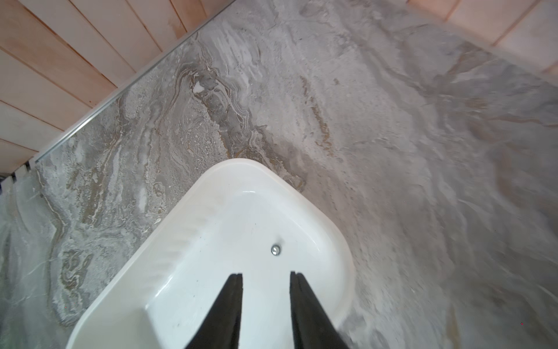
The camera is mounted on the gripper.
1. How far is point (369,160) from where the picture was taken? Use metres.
0.227 m
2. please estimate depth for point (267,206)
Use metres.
0.228 m
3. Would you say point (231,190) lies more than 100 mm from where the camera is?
yep
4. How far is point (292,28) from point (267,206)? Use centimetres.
26.5 cm
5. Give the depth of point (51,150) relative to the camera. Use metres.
0.323 m
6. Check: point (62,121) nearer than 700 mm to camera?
yep
